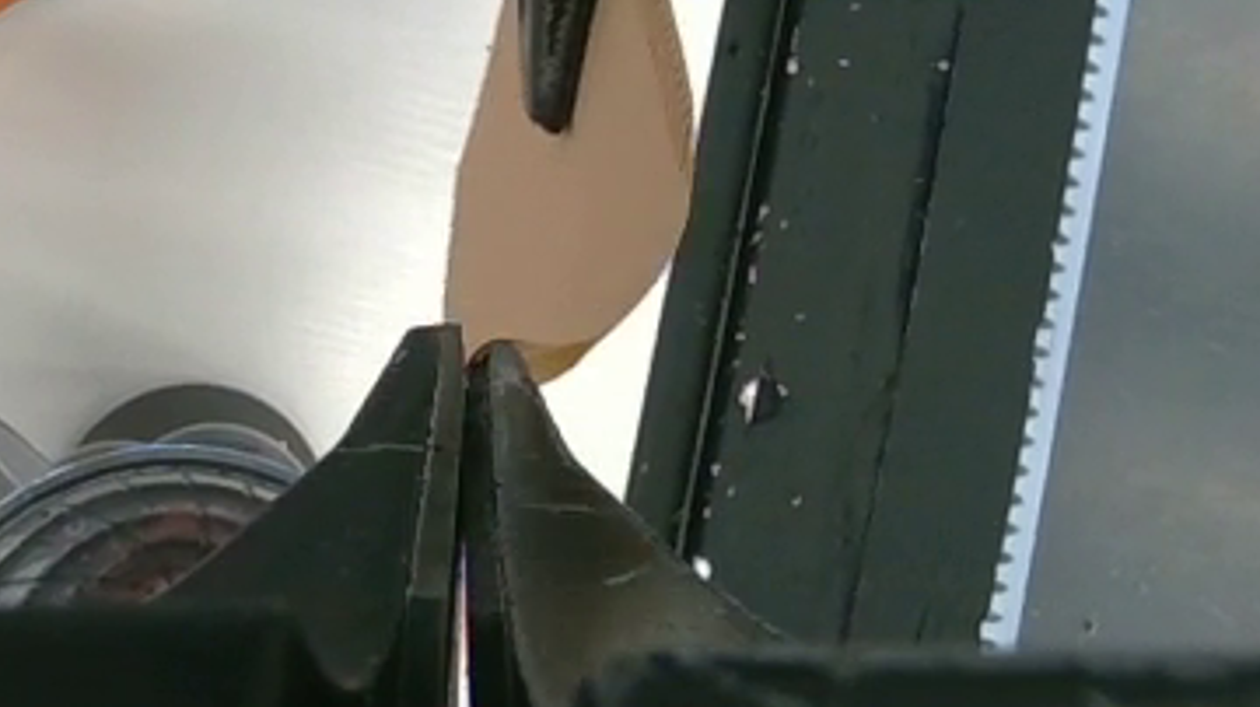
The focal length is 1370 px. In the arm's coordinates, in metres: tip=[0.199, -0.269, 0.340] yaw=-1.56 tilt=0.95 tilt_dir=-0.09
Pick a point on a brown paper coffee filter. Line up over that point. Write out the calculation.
Brown paper coffee filter: pixel (572, 201)
Going straight down, the gripper lands at: (340, 325)
Gap right in the image ~ 0.016 m
Gap up in the image ~ 0.021 m
Image right, in the arm's axes = (cos(yaw), sin(yaw)) = (cos(-1.56), sin(-1.56)) = (0.011, -1.000)
Image up, in the arm's axes = (-sin(yaw), cos(yaw)) = (1.000, 0.011)
Move = gap right * image right + gap up * image up = 0.016 * (0.011, -1.000) + 0.021 * (1.000, 0.011) = (0.021, -0.016) m
Target = tip + move = (0.199, -0.269) + (0.021, -0.016) = (0.220, -0.285) m
Length of the move = sqrt(0.021**2 + (-0.016)**2) = 0.026 m
Already lined up (within 0.02 m)? 0.026 >= 0.02, so no
